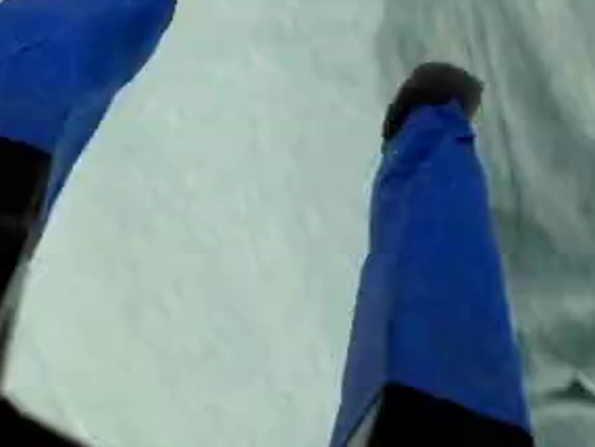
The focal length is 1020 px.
Could you estimate how far pixel (286, 32) is from the camera? -> About 0.278 metres
So how far away from us is pixel (109, 161) in this picture? -> About 0.328 metres
hey which is further back, pixel (192, 404) or pixel (344, 215) -> Pixel (192, 404)
